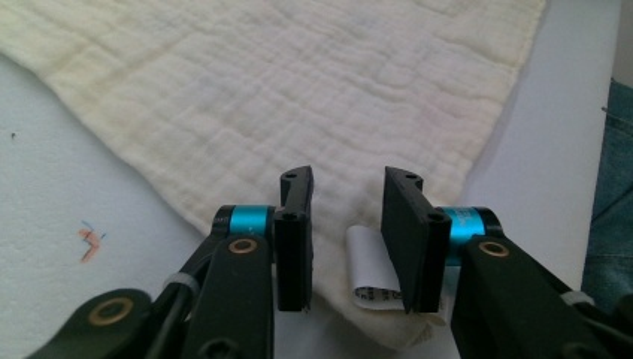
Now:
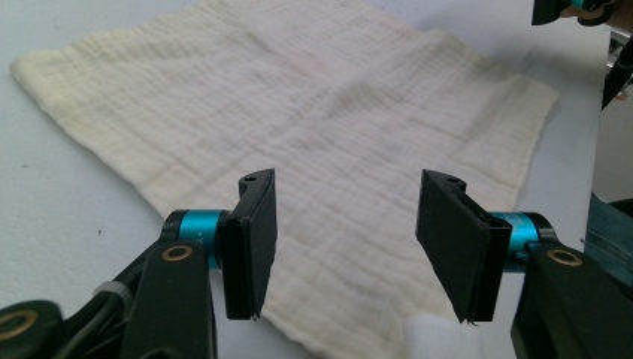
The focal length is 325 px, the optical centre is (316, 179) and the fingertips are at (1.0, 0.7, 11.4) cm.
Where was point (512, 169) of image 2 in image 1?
[513, 44]
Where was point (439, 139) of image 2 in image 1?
[421, 15]
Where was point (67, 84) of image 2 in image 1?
out of view
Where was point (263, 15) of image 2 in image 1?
out of view
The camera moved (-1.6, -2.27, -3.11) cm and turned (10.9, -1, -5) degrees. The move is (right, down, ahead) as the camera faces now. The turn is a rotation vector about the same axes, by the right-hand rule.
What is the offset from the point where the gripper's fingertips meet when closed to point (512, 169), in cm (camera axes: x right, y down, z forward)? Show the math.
Match in image 1: (513, 44)
Lens distortion: small
Without the rotation = (513, 44) rotated by (-10.9, 1, 5) degrees = (518, 128)
Shift in y = 128 - 169 = -41 px
Pixels from centre = 128 - 179 = -51 px
Depth = (focal length * move down - pixels from centre * move ahead) / shift = (325 * (-2.27) - (-51) * (-3.11)) / (-41) = (-737.75 - 158.61) / (-41) = -896.36 / (-41) = 21.9 cm
Right of the camera = (x - centre x) * depth / focal length = (512 - 316) * 21.9 / 325 = 13.2 cm
Down from the camera = (y - centre y) * depth / focal length = (169 - 179) * 21.9 / 325 = -0.7 cm
From the fingertips = (right, down, depth) - fingertips = (13.2, -0.7, 21.9) - (1.0, 0.7, 11.4) = (12.2, -1.4, 10.5) cm
If I closed now, would that point be between the fingertips? no
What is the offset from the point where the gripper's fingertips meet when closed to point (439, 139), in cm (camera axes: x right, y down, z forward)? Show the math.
Match in image 1: (421, 15)
Lens distortion: small
Without the rotation = (421, 15) rotated by (-10.9, 1, 5) degrees = (430, 95)
Shift in y = 95 - 139 = -44 px
Pixels from centre = 95 - 179 = -84 px
Depth = (focal length * move down - pixels from centre * move ahead) / shift = (325 * (-2.27) - (-84) * (-3.11)) / (-44) = (-737.75 - 261.24) / (-44) = -998.99 / (-44) = 22.7 cm
Right of the camera = (x - centre x) * depth / focal length = (439 - 316) * 22.7 / 325 = 8.6 cm
Down from the camera = (y - centre y) * depth / focal length = (139 - 179) * 22.7 / 325 = -2.8 cm
From the fingertips = (right, down, depth) - fingertips = (8.6, -2.8, 22.7) - (1.0, 0.7, 11.4) = (7.6, -3.5, 11.3) cm
If I closed now, would that point be between the fingertips? no
